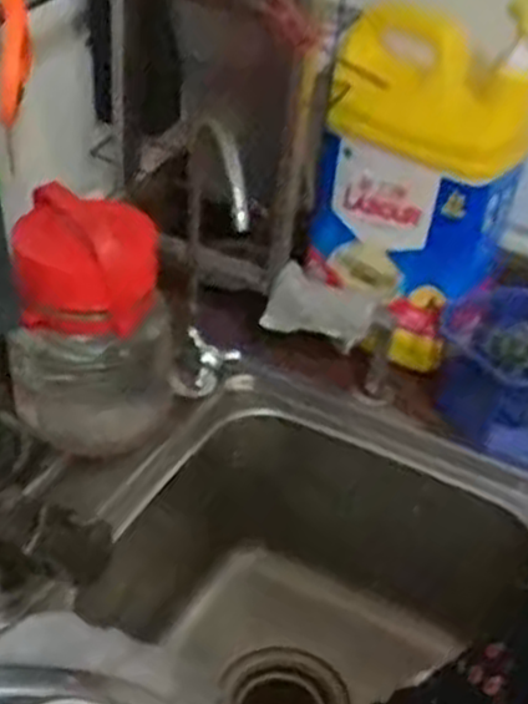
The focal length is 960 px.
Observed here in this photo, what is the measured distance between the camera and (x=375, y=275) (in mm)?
826

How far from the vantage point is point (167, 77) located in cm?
80.7

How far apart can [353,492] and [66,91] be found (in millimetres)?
393

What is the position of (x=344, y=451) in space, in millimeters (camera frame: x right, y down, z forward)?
(66, 83, 795)

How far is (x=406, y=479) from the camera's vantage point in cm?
77.5

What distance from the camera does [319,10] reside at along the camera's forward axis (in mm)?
690

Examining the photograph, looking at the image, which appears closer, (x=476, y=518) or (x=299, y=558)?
(x=476, y=518)

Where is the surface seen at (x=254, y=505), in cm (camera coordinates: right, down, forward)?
(-0.8, 13.8, 85.8)

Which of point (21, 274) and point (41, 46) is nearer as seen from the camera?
point (21, 274)

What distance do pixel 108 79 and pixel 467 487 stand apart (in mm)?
428

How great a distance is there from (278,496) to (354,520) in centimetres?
7.0

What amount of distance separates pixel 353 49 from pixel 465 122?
107 mm

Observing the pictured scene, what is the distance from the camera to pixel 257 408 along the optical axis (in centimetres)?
80.5

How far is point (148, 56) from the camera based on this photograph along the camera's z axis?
804 millimetres

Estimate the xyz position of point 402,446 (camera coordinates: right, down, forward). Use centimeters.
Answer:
(11.2, 7.8, 78.7)

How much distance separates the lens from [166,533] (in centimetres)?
91.5

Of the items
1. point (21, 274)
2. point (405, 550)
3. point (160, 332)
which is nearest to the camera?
point (21, 274)

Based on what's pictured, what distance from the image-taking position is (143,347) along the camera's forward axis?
2.313 feet

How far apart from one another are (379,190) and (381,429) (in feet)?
0.61

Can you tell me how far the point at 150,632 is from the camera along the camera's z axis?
0.98 metres

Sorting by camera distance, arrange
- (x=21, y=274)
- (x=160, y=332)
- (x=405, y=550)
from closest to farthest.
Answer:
1. (x=21, y=274)
2. (x=160, y=332)
3. (x=405, y=550)

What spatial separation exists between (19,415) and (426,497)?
1.069ft
